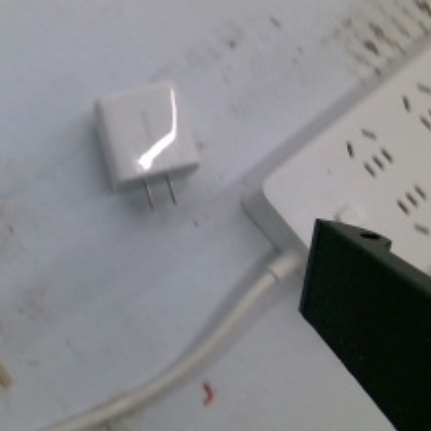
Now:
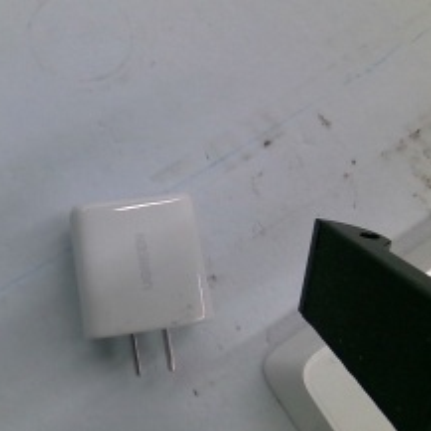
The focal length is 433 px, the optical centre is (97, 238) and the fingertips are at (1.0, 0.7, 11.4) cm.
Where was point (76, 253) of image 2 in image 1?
[102, 130]
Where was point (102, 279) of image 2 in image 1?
[121, 144]
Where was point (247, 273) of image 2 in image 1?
[225, 139]
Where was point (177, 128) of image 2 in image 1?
[164, 41]
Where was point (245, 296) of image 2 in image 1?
[225, 156]
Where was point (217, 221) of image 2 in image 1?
[200, 105]
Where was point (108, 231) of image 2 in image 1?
[121, 113]
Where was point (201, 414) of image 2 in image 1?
[200, 236]
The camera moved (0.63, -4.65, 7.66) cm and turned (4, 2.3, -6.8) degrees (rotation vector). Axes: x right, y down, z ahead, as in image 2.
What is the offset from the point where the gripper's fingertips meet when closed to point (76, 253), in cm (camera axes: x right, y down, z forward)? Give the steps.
Same point in image 1: (102, 130)
Lens distortion: small
Corrected for the turn = (102, 130) rotated by (-4, -2.3, 6.8) degrees = (95, 162)
Parallax in y = 162 - 253 = -91 px
Pixels from centre = 162 - 238 = -76 px
Depth = (focal length · move down - pixels from centre · move ahead) / parallax = (433 · (-4.65) - (-76) · 7.66) / (-91) = (-2013.45 - (-582.16)) / (-91) = -1431.29 / (-91) = 15.7 cm
Right of the camera = (x - centre x) · depth / focal length = (76 - 97) · 15.7 / 433 = -0.8 cm
Down from the camera = (y - centre y) · depth / focal length = (253 - 238) · 15.7 / 433 = 0.5 cm
From the fingertips = (right, down, depth) - fingertips = (-0.8, 0.5, 15.7) - (1.0, 0.7, 11.4) = (-1.8, -0.2, 4.3) cm
Is that point where the fingertips would close? no
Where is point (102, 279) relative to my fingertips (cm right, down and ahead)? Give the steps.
Same point in image 1: (121, 144)
Lens distortion: small
Corrected for the turn = (121, 144) rotated by (-4, -2.3, 6.8) degrees = (112, 178)
Parallax in y = 178 - 279 = -101 px
Pixels from centre = 178 - 238 = -60 px
Depth = (focal length · move down - pixels from centre · move ahead) / parallax = (433 · (-4.65) - (-60) · 7.66) / (-101) = (-2013.45 - (-459.6)) / (-101) = -1553.85 / (-101) = 15.4 cm
Right of the camera = (x - centre x) · depth / focal length = (102 - 97) · 15.4 / 433 = 0.2 cm
Down from the camera = (y - centre y) · depth / focal length = (279 - 238) · 15.4 / 433 = 1.5 cm
From the fingertips = (right, down, depth) - fingertips = (0.2, 1.5, 15.4) - (1.0, 0.7, 11.4) = (-0.8, 0.8, 4.0) cm
Is that point where the fingertips would close? no
